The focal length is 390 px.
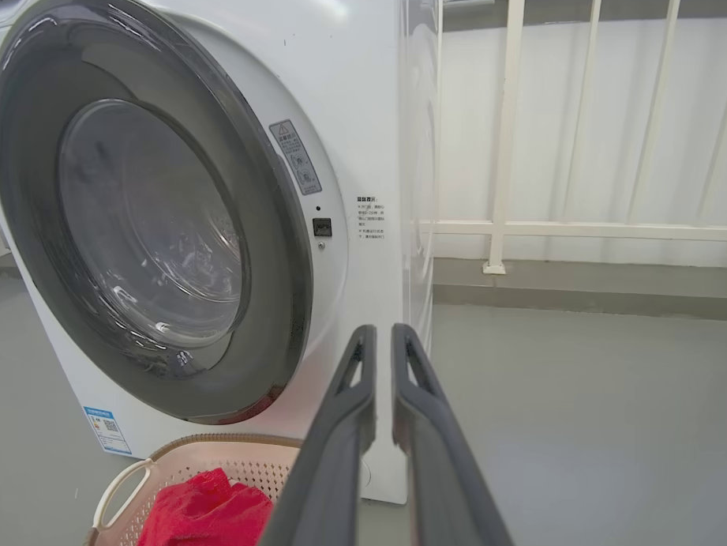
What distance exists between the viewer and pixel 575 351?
1.046 m

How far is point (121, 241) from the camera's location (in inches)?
23.58

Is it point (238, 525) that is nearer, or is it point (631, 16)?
point (238, 525)

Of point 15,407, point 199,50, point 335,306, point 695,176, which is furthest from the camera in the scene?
point 695,176

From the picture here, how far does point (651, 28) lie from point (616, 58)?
0.115 meters

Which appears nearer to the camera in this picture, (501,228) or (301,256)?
(301,256)

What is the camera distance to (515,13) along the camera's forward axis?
1.106 metres

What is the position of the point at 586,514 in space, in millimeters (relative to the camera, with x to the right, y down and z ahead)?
(361, 392, 585)

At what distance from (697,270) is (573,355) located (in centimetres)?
68.4

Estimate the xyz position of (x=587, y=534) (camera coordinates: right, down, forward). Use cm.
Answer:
(34.6, 40.3, 55.2)

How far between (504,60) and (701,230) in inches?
32.40

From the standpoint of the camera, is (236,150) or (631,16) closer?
(236,150)

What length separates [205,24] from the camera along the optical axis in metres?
0.417

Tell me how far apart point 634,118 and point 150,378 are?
146.8 cm

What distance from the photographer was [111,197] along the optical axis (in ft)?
1.860

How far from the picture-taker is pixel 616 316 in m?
1.219

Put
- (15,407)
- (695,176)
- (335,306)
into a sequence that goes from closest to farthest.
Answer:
(335,306), (15,407), (695,176)

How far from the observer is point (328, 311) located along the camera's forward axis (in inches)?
20.00

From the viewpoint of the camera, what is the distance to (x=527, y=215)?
1.378 metres

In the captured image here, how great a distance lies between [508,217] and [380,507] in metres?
1.087

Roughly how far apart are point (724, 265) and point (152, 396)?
1.742 metres

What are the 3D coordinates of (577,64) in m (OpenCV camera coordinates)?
(0.646, -0.630, 1.201)

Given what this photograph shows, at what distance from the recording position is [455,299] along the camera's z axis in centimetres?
134.5
